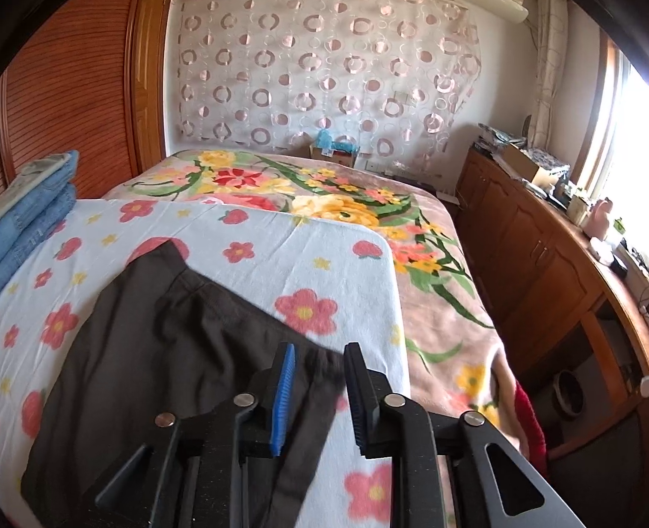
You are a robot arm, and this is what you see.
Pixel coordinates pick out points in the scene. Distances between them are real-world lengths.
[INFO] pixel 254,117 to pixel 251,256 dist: 181.4 cm
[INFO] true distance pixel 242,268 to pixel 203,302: 5.3 cm
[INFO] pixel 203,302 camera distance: 20.2 cm
